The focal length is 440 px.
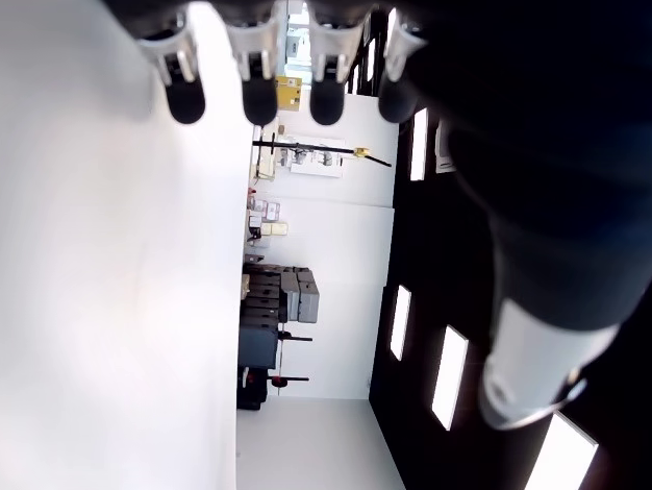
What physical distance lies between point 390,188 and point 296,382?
1.974 meters

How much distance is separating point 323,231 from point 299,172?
54.8 centimetres

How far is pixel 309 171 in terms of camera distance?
3.645 metres

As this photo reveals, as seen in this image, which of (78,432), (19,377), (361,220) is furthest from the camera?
(361,220)

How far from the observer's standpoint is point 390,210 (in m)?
3.795

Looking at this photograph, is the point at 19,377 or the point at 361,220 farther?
the point at 361,220

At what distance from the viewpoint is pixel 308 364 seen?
392.2cm

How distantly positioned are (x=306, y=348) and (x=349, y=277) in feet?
2.487

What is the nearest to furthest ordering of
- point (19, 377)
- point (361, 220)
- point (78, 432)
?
point (19, 377) < point (78, 432) < point (361, 220)

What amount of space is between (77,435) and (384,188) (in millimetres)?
3773

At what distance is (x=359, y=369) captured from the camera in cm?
399.4

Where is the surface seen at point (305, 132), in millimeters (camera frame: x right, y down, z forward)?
(-173, -963, 3664)

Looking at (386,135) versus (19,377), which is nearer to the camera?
(19,377)

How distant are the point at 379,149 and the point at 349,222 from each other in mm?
707

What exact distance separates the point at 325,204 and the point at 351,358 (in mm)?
1435

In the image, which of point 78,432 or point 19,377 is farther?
point 78,432

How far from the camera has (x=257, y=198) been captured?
362.5 cm

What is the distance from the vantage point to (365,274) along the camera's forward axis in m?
3.856

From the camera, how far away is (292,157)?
3608mm

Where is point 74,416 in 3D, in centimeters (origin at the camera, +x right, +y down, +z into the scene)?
(-5.2, 3.5, 7.2)

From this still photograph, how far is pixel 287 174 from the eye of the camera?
3.625 m

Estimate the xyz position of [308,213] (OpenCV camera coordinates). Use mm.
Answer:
(-145, -270, 3707)

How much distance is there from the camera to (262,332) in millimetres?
2786
